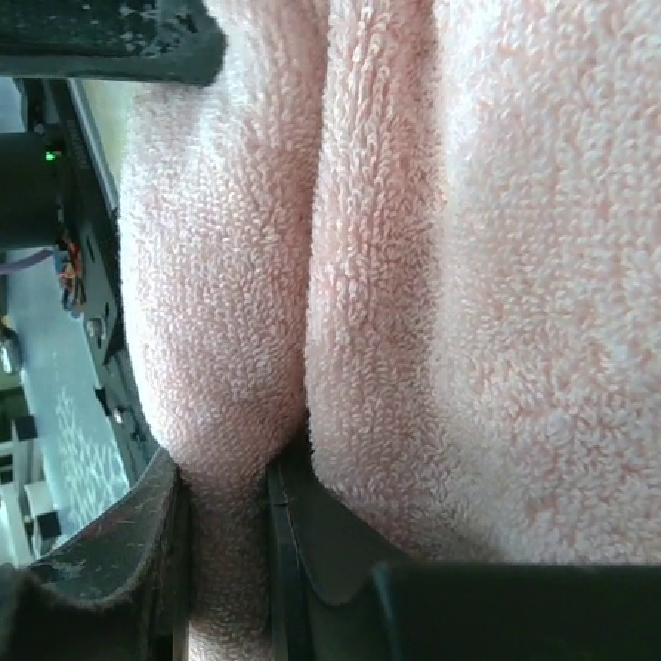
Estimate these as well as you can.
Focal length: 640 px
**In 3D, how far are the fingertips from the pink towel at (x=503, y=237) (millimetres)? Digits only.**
80

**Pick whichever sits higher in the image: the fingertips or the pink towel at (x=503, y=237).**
the pink towel at (x=503, y=237)

